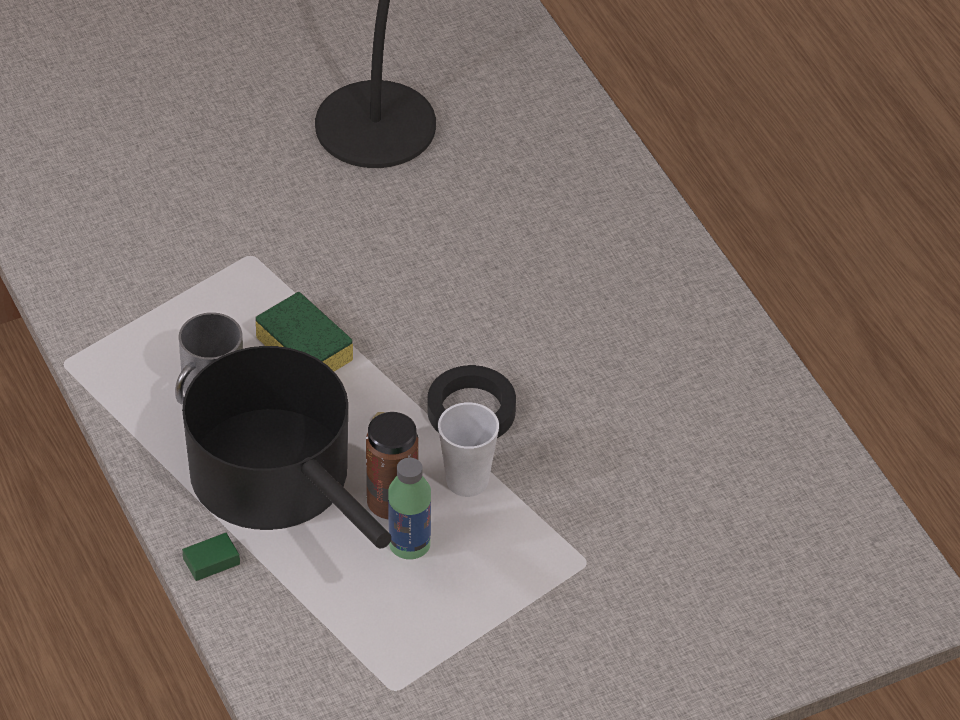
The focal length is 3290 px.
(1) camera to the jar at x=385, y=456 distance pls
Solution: 3.90 m
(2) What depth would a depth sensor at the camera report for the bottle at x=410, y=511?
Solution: 3.88 m
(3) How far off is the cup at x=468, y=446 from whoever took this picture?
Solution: 4.03 m
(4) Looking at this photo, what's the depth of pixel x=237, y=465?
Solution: 4.04 m
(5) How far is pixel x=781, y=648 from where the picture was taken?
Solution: 3.87 m
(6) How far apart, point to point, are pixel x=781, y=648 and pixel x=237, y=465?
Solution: 0.71 m
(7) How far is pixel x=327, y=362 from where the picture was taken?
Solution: 4.13 m
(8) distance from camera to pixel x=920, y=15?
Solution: 5.77 m
